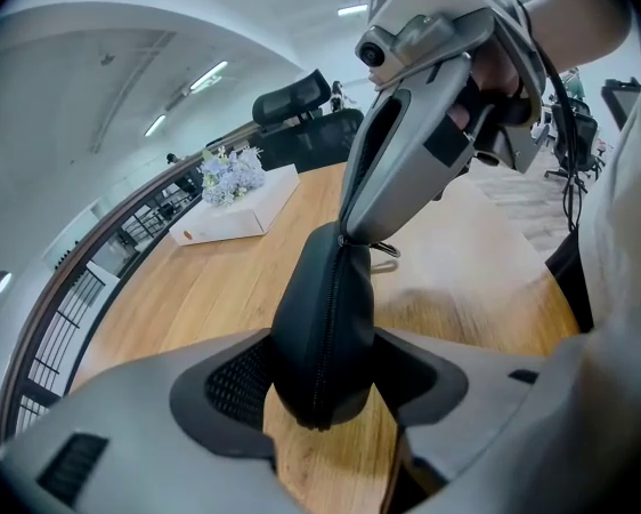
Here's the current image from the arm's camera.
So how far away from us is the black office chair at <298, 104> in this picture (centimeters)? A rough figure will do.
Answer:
around 53 cm
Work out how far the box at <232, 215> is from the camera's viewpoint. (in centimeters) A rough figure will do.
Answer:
around 30 cm
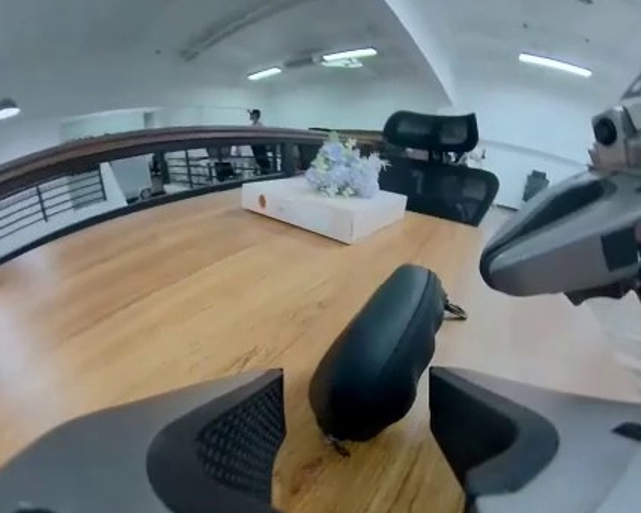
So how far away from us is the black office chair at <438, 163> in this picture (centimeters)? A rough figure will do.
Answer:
around 72 cm
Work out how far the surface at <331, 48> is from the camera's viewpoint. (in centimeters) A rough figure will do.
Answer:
around 381 cm
